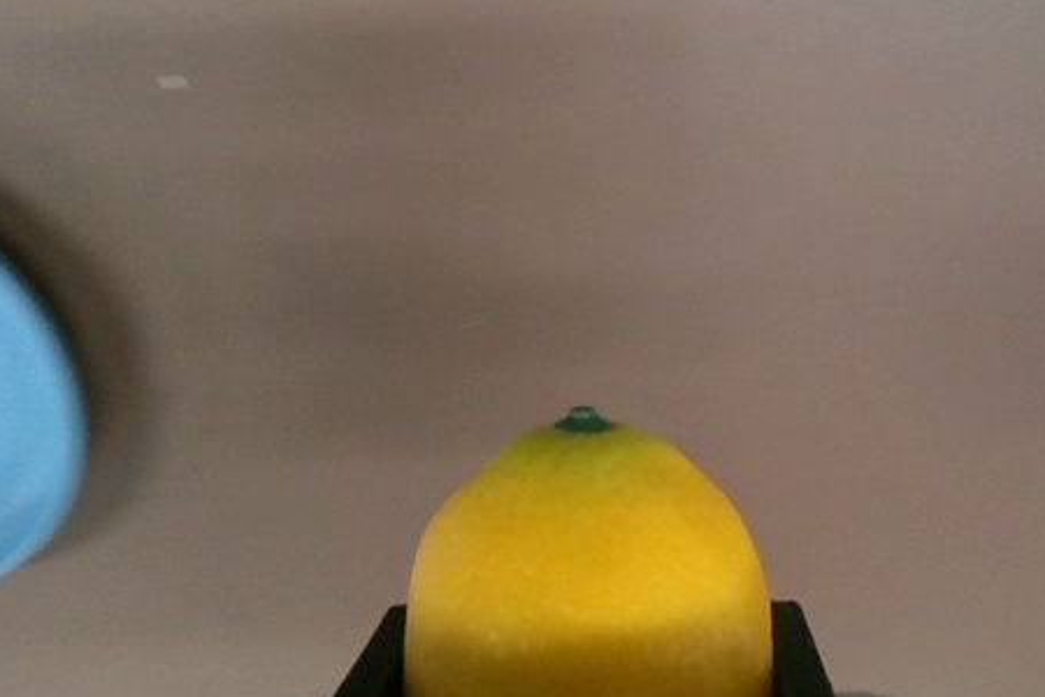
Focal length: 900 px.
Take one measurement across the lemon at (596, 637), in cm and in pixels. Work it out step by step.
Real size ≈ 5.5 cm
Endpoints: (407, 637), (769, 637)
Apparent size = 769 - 407 = 362 px
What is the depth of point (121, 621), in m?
0.425
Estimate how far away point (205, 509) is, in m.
0.402
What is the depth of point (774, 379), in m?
0.382
